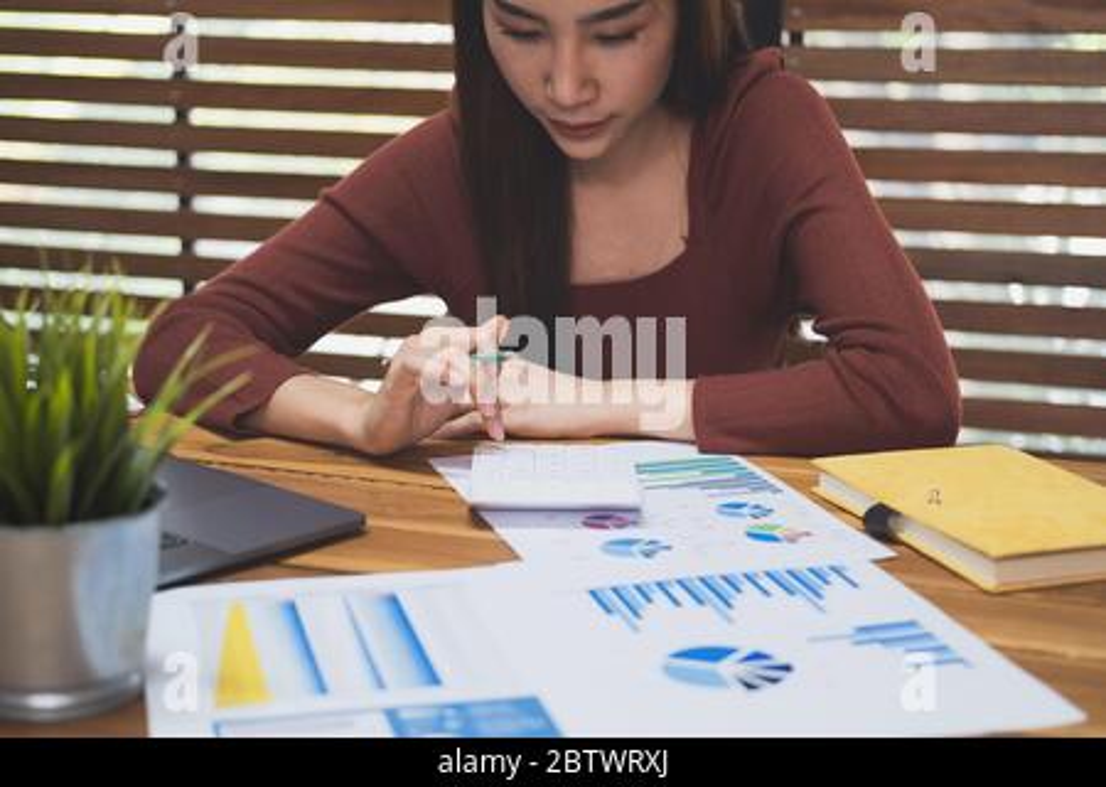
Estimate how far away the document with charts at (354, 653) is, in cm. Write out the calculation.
Endpoints: (146, 702), (544, 702)
Physical size ~ 22.0 cm
Size in pixels = 544 - 146 = 398 px
Focal length ~ 1440 px
Depth = focal length * physical size / size in pixels = 1440 * 22.0 / 398 = 79.6 cm
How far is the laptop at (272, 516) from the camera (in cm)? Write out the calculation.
Endpoints: (160, 524), (364, 527)
Physical size ~ 14.7 cm
Size in pixels = sqrt((364 - 160)**2 + (527 - 524)**2) = 204 px
Depth = focal length * physical size / size in pixels = 1440 * 14.7 / 204 = 103.8 cm
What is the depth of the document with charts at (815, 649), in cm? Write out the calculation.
Endpoints: (476, 592), (1082, 718)
Physical size ~ 35.0 cm
Size in pixels = sqrt((1082 - 476)**2 + (718 - 592)**2) = 619 px
Depth = focal length * physical size / size in pixels = 1440 * 35.0 / 619 = 81.4 cm
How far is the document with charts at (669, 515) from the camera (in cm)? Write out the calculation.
Endpoints: (433, 460), (890, 555)
Physical size ~ 34.2 cm
Size in pixels = sqrt((890 - 433)**2 + (555 - 460)**2) = 467 px
Depth = focal length * physical size / size in pixels = 1440 * 34.2 / 467 = 105.5 cm
